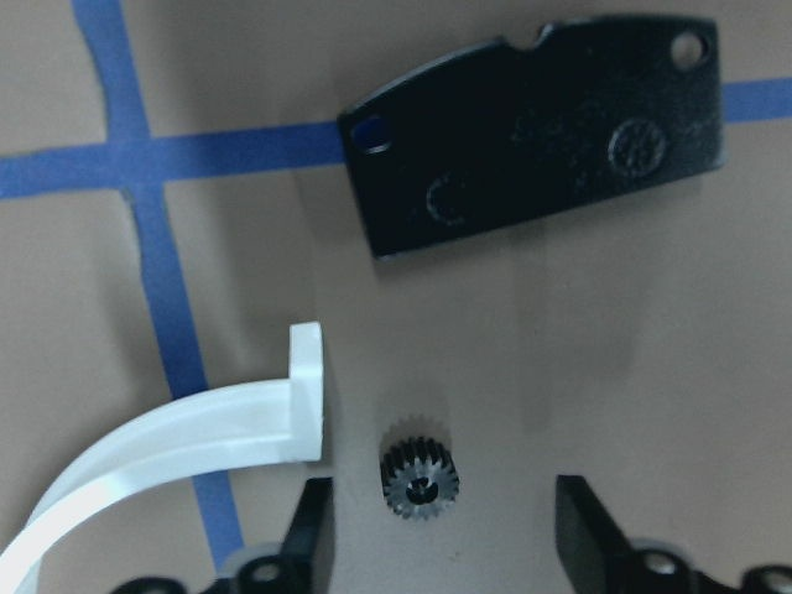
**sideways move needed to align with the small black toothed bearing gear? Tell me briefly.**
Close to 0.7 centimetres to the left.

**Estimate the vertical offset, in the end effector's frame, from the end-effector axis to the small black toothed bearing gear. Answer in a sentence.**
Moving 1.0 centimetres up aligns it.

